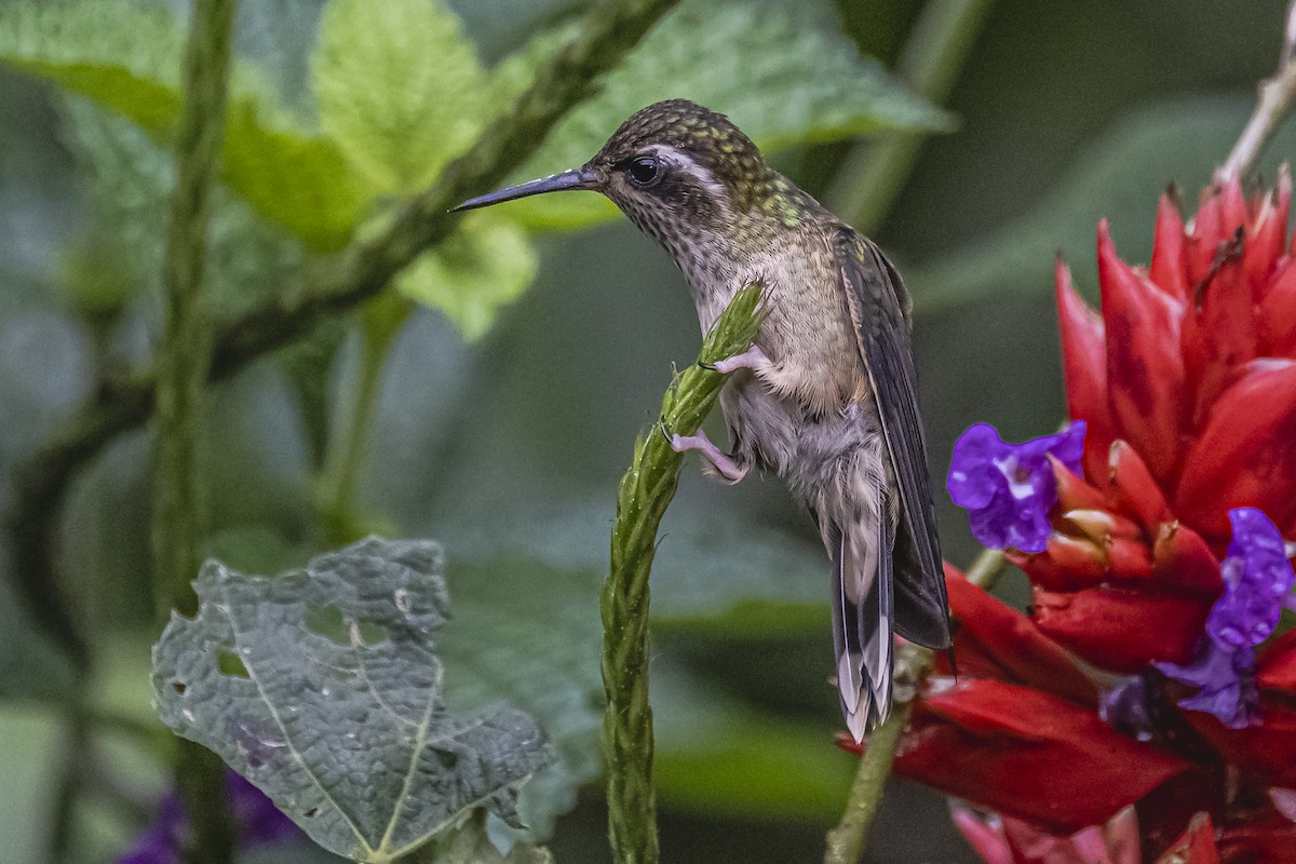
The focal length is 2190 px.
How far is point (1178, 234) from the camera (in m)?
0.25
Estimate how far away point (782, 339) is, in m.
0.26
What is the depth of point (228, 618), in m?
0.23
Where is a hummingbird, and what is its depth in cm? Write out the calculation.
Position in the image: (797, 369)
Edge pixels: (667, 105), (927, 644)
Size in pixels = √((927 - 667)² + (644 - 105)²) = 598 px
True size ≈ 7.2 cm
Distance from the camera = focal length × true size / size in pixels = 2190 × 7.2 / 598 = 26.4 cm
